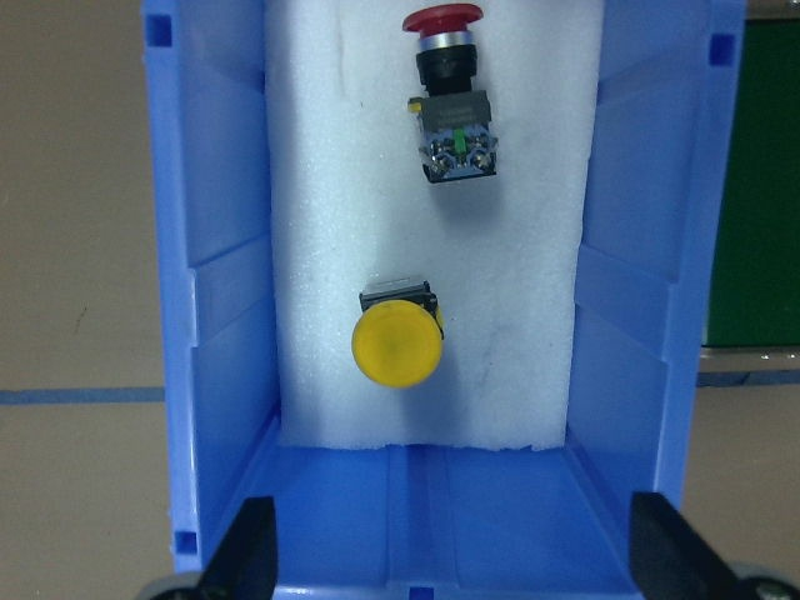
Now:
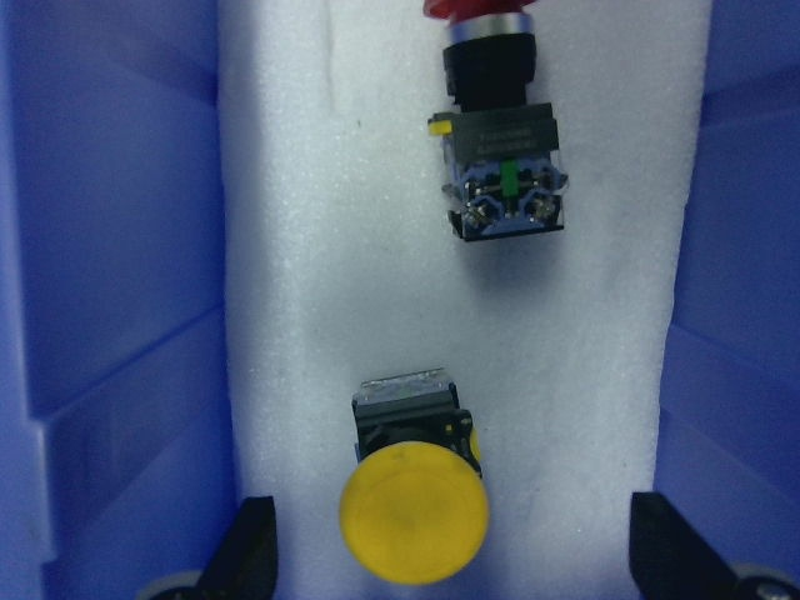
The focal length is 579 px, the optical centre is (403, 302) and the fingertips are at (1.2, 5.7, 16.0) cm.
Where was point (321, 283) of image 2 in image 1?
[337, 216]
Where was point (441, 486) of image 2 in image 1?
[412, 325]
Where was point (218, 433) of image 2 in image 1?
[268, 319]
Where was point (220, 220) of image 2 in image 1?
[268, 173]
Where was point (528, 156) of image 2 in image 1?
[471, 126]
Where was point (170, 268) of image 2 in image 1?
[242, 201]
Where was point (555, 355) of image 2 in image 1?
[500, 267]
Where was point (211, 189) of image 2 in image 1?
[262, 151]
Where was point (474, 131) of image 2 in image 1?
[435, 109]
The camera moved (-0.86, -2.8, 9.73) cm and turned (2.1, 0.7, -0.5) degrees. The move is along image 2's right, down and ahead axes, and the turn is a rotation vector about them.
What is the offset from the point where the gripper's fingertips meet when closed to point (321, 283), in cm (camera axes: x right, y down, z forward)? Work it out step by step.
Same point in image 1: (337, 216)
Lens distortion: small
With the camera's turn undone = (337, 216) rotated by (-2.1, -0.7, 0.5) degrees = (331, 237)
Parallax in y = 237 − 283 = -46 px
Pixels from centre = 237 − 302 = -65 px
Depth = (focal length × move down − pixels from centre × move ahead) / parallax = (579 × (-2.8) − (-65) × 9.73) / (-46) = (-1621.2 − (-632.45)) / (-46) = -988.75 / (-46) = 21.5 cm
Right of the camera = (x − centre x) × depth / focal length = (321 − 403) × 21.5 / 579 = -3.0 cm
Down from the camera = (y − centre y) × depth / focal length = (283 − 302) × 21.5 / 579 = -0.7 cm
Offset = (right, down, depth) − fingertips = (-3.0, -0.7, 21.5) − (1.2, 5.7, 16.0) = (-4.2, -6.4, 5.5) cm
Between the fingers? no
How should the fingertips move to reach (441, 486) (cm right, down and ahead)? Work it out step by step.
Same point in image 1: (412, 325)
Lens distortion: small
With the camera's turn undone = (412, 325) rotated by (-2.1, -0.7, 0.5) degrees = (405, 346)
Parallax in y = 346 − 486 = -140 px
Pixels from centre = 346 − 302 = 44 px
Depth = (focal length × move down − pixels from centre × move ahead) / parallax = (579 × (-2.8) − 44 × 9.73) / (-140) = (-1621.2 − 428.12) / (-140) = -2049.32 / (-140) = 14.6 cm
Right of the camera = (x − centre x) × depth / focal length = (441 − 403) × 14.6 / 579 = 1.0 cm
Down from the camera = (y − centre y) × depth / focal length = (486 − 302) × 14.6 / 579 = 4.6 cm
Offset = (right, down, depth) − fingertips = (1.0, 4.6, 14.6) − (1.2, 5.7, 16.0) = (-0.2, -1.1, -1.4) cm
Between the fingers? maybe
